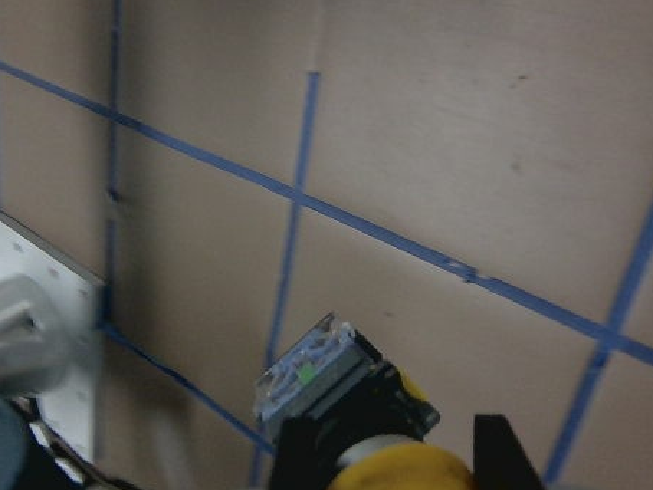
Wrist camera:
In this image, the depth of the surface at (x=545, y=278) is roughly 40.1 centimeters.
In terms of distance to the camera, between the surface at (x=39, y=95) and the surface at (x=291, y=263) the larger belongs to the surface at (x=39, y=95).
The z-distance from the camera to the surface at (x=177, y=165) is 59.7 centimeters.
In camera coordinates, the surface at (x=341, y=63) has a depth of 45.3 centimeters.
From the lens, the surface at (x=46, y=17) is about 67.1 centimeters away.
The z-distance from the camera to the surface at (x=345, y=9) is 43.9 centimeters.
